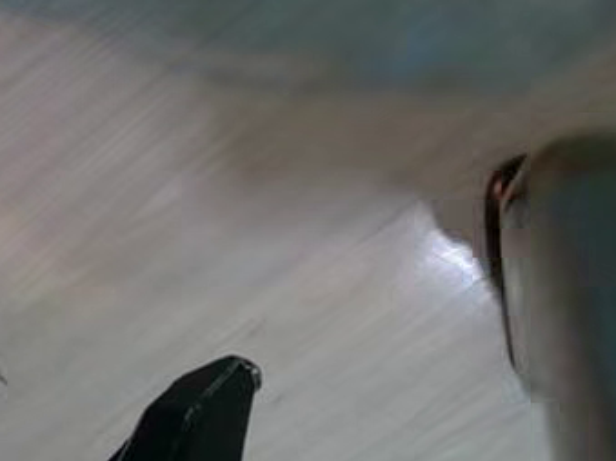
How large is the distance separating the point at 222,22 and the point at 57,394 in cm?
31.7

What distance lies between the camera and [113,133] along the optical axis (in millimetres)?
548

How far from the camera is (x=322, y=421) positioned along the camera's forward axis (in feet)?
1.934

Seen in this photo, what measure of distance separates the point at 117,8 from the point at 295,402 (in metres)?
0.313

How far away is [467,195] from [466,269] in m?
0.059

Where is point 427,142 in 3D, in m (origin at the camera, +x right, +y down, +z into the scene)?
(0.086, -0.063, 0.524)

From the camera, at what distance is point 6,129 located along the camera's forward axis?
554 mm

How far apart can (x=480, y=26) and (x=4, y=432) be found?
48.8 cm

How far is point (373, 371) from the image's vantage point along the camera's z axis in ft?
1.890

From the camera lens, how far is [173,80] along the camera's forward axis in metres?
0.534

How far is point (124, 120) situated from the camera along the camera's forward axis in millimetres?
545

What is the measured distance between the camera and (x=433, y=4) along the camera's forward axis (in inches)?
19.74

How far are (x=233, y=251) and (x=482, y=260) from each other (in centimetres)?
18.6

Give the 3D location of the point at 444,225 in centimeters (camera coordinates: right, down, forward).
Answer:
(10.1, -0.4, 54.1)

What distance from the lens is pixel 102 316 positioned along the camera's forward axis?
586 mm

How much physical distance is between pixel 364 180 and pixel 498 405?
8.36 inches

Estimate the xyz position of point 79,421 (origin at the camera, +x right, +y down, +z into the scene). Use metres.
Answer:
(-0.180, 0.153, 0.616)

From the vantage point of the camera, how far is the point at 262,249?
1.830ft
